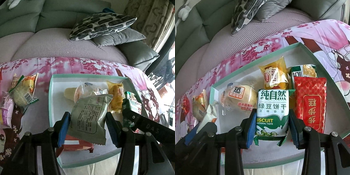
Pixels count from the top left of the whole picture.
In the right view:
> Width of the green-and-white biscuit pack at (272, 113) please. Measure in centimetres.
Approximately 3.9 cm.
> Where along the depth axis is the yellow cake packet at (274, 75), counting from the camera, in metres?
The yellow cake packet at (274, 75) sits about 0.168 m away.
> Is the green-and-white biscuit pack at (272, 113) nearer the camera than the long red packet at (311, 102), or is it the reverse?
The green-and-white biscuit pack.
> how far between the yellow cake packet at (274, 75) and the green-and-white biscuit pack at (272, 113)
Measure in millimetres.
78 mm or so.
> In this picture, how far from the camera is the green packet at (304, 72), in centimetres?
17.3 cm.
